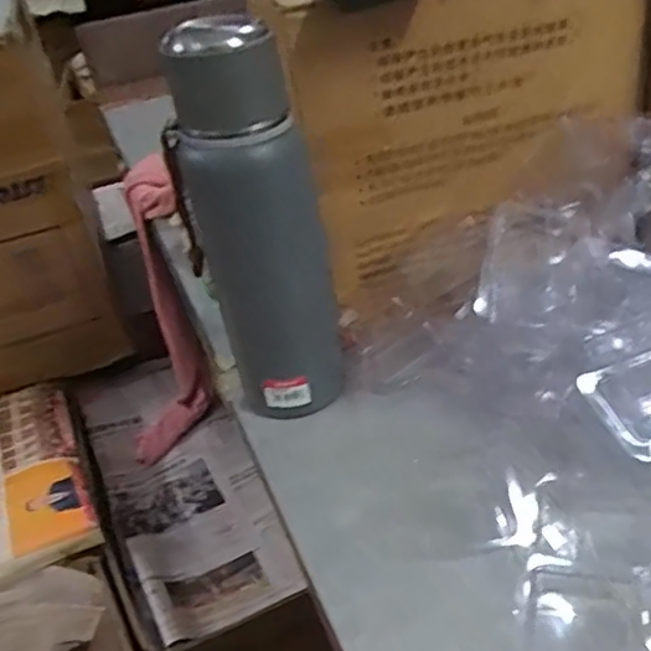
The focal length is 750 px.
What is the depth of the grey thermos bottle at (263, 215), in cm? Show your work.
Endpoints: (208, 16), (296, 419)
Actual span ≈ 28.0 cm
Span in the image = √((296 - 208)² + (419 - 16)²) = 412 px
Distance from the camera = focal length · actual span / span in the image = 750 · 28.0 / 412 = 51.0 cm
